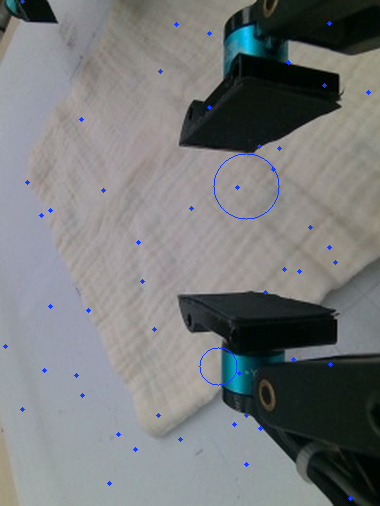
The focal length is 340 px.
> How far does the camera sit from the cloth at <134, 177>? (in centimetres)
Approx. 24.5 centimeters.
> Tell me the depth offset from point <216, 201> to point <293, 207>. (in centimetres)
Approx. -3.0 centimeters.
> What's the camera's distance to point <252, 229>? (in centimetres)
Approx. 17.9 centimeters.
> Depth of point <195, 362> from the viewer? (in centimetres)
Approx. 18.9 centimeters.
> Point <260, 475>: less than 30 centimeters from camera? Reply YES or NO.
YES.
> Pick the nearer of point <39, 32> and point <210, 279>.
Point <210, 279>.
